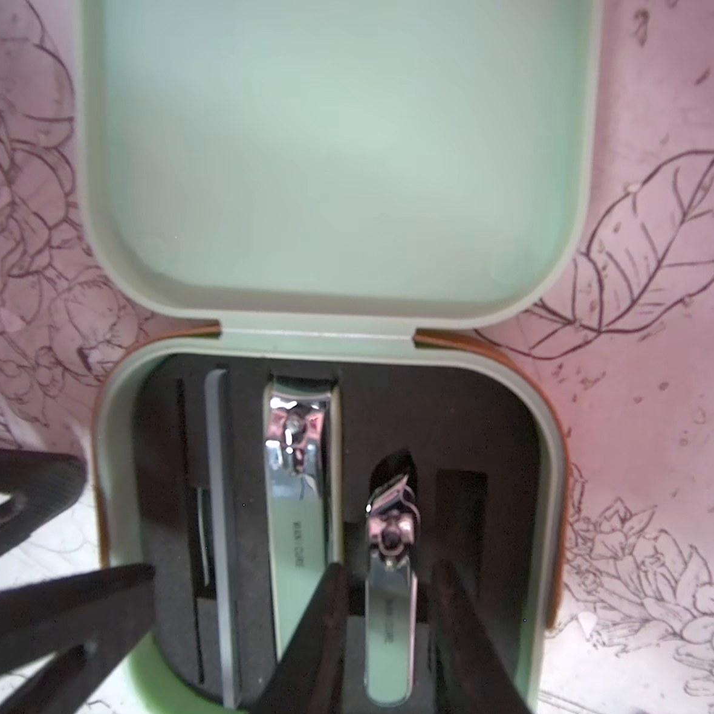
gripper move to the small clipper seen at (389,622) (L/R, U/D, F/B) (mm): 0 left; 17 down; 3 forward
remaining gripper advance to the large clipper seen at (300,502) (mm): 11
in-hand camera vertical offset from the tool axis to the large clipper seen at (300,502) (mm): 14 up
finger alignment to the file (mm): 43 left; 12 up
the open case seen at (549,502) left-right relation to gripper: right
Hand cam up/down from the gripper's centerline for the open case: up
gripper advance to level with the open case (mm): 7
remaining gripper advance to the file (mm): 12
